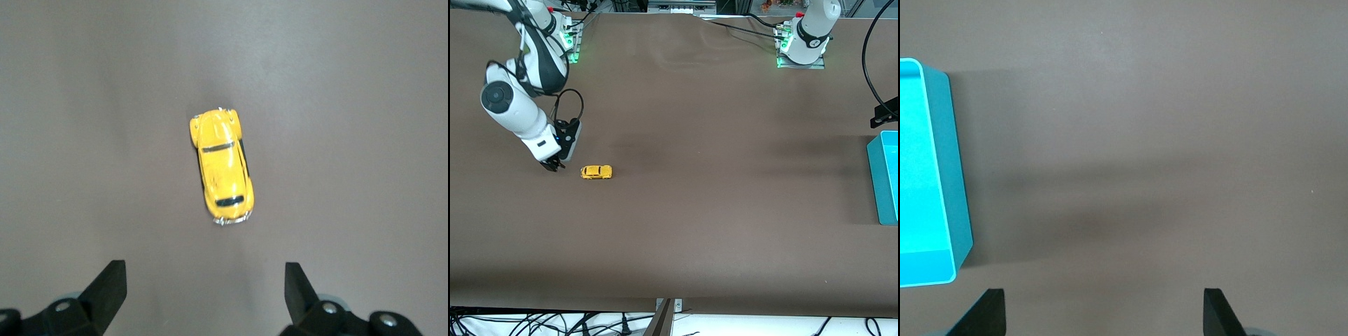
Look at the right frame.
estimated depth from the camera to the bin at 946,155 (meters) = 0.50
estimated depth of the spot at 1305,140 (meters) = 0.60
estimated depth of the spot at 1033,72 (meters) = 0.54
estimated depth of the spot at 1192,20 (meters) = 0.55
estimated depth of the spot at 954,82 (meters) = 0.54
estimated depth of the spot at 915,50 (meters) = 0.52
